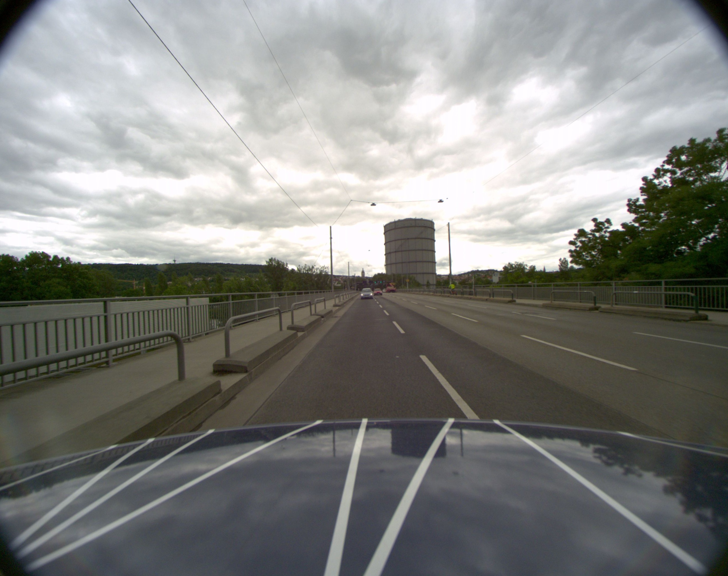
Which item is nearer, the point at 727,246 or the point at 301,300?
the point at 727,246

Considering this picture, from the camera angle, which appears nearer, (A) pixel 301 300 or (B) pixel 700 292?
(B) pixel 700 292

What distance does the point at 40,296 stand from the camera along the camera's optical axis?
114ft

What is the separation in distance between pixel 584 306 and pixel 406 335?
13.1 meters

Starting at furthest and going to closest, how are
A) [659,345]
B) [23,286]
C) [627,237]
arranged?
[23,286]
[627,237]
[659,345]

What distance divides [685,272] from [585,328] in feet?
26.7

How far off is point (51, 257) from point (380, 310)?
1981 inches

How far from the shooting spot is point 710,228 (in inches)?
480

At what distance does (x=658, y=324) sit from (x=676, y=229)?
20.2 ft

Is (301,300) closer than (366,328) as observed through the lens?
No

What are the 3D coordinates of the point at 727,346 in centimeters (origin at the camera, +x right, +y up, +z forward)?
(856, -132, 605)

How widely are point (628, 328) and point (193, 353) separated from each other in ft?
43.9

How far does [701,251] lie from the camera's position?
40.3ft

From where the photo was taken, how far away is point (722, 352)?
5.64 metres

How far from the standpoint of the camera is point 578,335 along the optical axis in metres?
7.84

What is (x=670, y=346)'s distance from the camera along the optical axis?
6.21 m

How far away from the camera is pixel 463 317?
1280 centimetres

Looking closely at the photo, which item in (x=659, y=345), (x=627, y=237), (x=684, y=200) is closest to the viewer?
(x=659, y=345)

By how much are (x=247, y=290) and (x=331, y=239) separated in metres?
16.7

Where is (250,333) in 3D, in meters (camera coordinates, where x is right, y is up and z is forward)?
(-4.12, -1.53, 9.18)

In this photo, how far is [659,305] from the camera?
11966 millimetres

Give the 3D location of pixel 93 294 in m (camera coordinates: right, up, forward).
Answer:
(-45.82, -0.70, 43.02)

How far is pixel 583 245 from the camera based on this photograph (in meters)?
17.6
